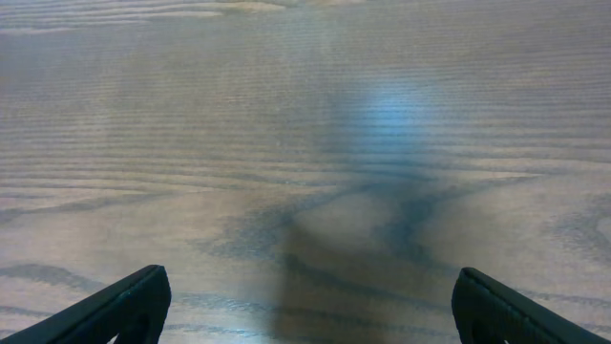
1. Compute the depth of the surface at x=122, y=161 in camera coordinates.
23.6 centimetres
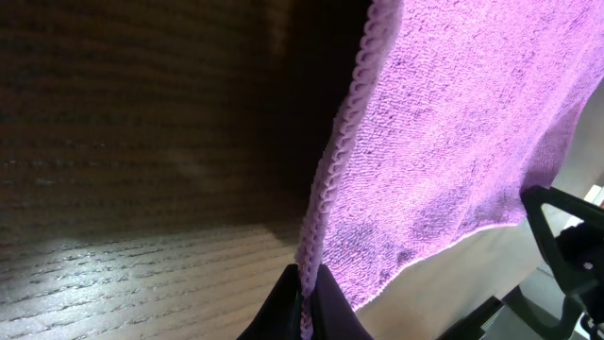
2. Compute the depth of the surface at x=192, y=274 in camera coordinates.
9.6 centimetres
